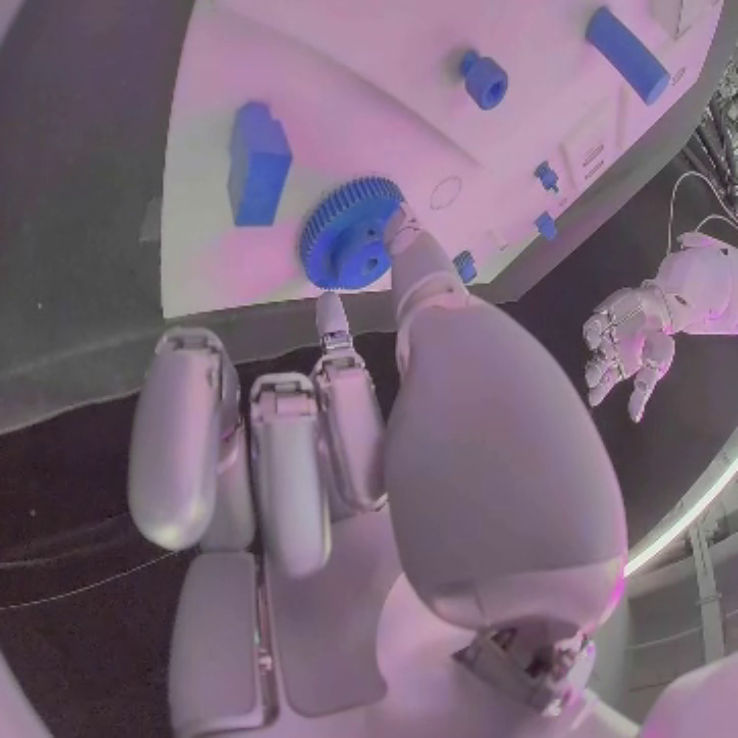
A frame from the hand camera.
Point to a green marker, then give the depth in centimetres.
No green marker in view

